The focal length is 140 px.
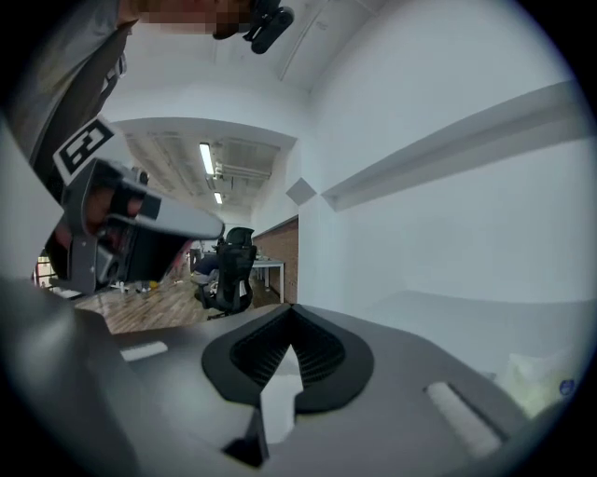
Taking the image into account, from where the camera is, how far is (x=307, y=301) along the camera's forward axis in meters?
1.32

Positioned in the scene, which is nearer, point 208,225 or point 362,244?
point 208,225

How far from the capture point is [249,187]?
4803mm

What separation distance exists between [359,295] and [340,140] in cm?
127.0

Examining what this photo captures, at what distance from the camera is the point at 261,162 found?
131.97 inches

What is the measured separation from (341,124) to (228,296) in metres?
1.93

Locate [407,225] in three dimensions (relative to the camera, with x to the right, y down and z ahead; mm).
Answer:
(652, -66, 702)

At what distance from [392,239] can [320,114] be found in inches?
59.64

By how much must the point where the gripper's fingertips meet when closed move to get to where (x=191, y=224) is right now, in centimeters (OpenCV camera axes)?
(-8.7, -6.5, 0.2)

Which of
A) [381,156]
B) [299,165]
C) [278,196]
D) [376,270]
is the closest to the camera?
[381,156]

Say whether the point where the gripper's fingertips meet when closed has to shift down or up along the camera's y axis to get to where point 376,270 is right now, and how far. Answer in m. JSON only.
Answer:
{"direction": "down", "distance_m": 0.182}

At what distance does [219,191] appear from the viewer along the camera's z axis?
4269 mm

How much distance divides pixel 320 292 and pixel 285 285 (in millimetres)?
1380

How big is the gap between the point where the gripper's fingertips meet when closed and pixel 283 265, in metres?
2.42

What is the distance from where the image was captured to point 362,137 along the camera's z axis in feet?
2.60

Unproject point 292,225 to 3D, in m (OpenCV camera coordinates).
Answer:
(-0.074, -0.193, 2.397)

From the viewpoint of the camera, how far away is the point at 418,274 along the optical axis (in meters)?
0.62

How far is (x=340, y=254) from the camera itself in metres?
1.23

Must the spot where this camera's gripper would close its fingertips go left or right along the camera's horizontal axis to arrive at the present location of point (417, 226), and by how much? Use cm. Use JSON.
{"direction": "right", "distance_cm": 68.5}

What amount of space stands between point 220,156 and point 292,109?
2.52 meters

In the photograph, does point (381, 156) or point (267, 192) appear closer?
point (381, 156)

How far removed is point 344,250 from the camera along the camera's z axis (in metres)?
1.19

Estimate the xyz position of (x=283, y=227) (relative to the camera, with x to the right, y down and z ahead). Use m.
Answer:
(-0.271, -0.186, 2.776)

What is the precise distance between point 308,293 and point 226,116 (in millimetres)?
1950

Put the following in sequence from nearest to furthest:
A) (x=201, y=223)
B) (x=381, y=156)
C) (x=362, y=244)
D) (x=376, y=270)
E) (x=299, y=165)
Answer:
(x=201, y=223) < (x=381, y=156) < (x=376, y=270) < (x=362, y=244) < (x=299, y=165)

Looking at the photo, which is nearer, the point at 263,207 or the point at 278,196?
the point at 278,196

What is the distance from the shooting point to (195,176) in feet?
13.08
